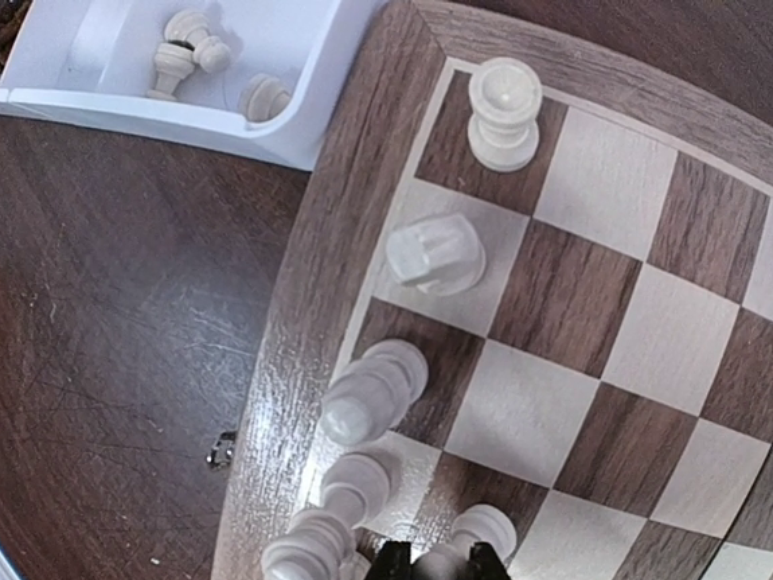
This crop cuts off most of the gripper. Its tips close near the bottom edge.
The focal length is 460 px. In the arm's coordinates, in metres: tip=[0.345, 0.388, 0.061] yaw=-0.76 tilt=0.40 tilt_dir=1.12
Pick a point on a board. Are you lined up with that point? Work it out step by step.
Board: pixel (640, 390)
Spot straight below the gripper: (437, 563)
Offset right in the image ≈ 0.048 m
Offset up in the image ≈ 0.035 m
Image right, in the arm's axes = (cos(yaw), sin(yaw)) = (cos(-0.76), sin(-0.76)) = (0.725, -0.689)
Image up, in the arm's axes = (-sin(yaw), cos(yaw)) = (0.689, 0.725)
Move = offset right × image right + offset up × image up = 0.048 × (0.725, -0.689) + 0.035 × (0.689, 0.725) = (0.059, -0.008) m
Goal = tip + move = (0.345, 0.388) + (0.059, -0.008) = (0.404, 0.380) m
Length of the move = √(0.059² + (-0.008)²) = 0.060 m
Lined up (within 0.02 m)? 0.060 ≥ 0.02, so no
